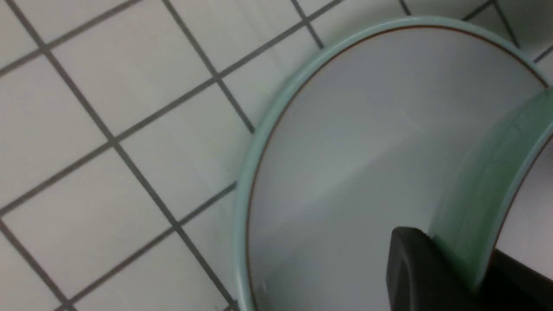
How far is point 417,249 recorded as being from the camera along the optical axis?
0.10m

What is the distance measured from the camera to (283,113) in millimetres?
148

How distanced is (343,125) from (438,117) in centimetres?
4.4

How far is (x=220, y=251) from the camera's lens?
6.02 inches

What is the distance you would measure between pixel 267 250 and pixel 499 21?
0.534 ft

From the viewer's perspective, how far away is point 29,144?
132 mm

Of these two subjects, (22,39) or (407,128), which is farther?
(407,128)

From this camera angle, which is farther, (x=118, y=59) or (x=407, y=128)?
(x=407, y=128)

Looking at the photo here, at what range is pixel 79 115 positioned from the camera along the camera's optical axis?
0.14 meters

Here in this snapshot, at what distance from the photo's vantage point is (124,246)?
0.466 ft

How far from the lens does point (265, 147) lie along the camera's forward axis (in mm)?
149

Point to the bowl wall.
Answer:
(488, 172)

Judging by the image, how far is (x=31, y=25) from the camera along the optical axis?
13.2cm

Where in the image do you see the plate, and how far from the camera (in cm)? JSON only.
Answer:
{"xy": [337, 151], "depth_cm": 15.8}

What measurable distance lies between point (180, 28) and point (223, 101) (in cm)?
3.1

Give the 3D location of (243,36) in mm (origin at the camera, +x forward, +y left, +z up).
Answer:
(155, 14, 49)

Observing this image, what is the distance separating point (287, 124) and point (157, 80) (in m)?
0.05

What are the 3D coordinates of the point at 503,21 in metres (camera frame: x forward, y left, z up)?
(0.198, -0.114, 0.070)
